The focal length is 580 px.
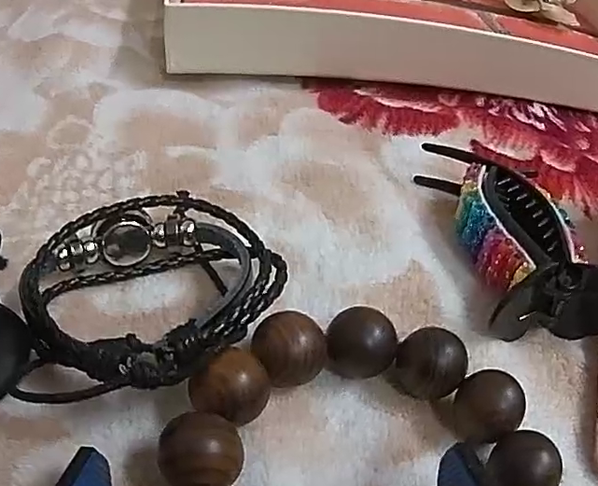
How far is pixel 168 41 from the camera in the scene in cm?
24.0

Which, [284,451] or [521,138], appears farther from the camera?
[521,138]

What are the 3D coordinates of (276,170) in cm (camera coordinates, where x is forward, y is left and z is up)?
(21.2, 0.8, 2.7)

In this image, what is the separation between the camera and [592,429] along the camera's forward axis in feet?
0.468

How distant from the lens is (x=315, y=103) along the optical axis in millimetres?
251

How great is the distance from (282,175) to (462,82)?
11.9 centimetres

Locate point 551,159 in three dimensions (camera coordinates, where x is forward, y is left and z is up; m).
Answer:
(0.242, -0.114, 0.040)

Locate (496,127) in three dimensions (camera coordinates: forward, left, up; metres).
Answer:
(0.257, -0.093, 0.056)

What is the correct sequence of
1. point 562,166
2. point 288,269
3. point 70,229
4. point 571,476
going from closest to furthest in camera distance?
point 571,476, point 70,229, point 288,269, point 562,166

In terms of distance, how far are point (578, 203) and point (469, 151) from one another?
0.051 m

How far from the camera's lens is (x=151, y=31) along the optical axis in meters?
0.287

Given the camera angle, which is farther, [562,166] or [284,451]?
[562,166]

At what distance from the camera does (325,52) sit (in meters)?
0.253

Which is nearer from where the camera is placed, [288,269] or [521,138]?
[288,269]

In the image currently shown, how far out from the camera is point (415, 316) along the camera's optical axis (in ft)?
0.547

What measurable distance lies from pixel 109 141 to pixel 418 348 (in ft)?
0.465

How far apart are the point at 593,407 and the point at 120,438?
131 millimetres

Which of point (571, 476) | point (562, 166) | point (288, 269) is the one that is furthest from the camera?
point (562, 166)

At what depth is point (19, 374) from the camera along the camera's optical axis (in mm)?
130

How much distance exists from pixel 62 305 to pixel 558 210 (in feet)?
0.534

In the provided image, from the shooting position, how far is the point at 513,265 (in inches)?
6.46

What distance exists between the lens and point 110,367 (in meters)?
0.123
